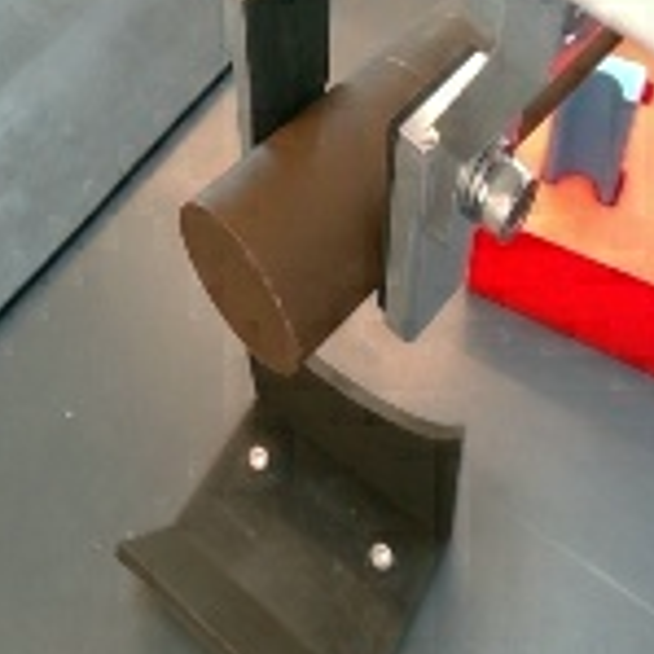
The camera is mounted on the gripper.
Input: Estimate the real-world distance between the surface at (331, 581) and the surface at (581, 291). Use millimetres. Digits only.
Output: 177
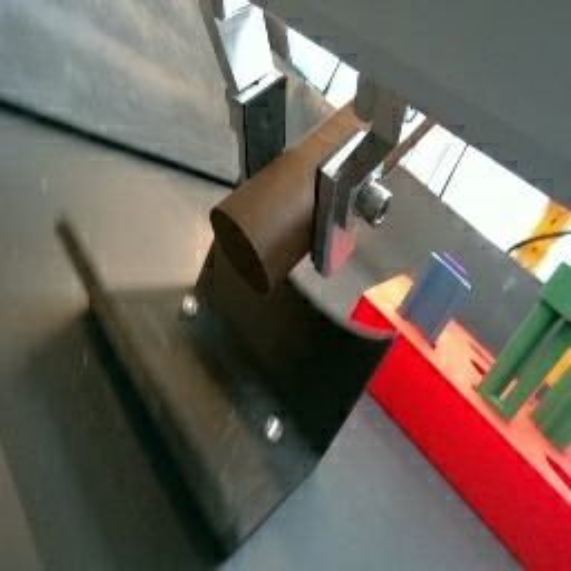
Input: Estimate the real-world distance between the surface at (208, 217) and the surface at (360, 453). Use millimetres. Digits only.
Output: 225
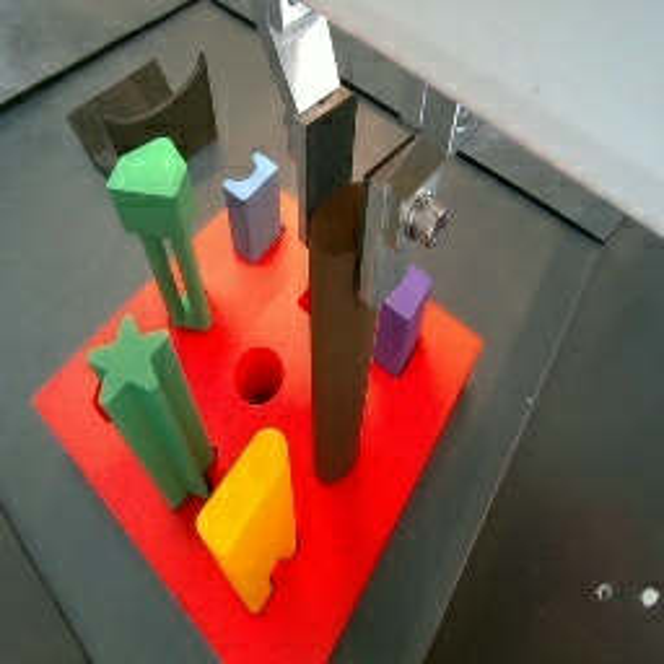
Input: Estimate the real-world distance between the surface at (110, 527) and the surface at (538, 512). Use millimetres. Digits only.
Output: 286
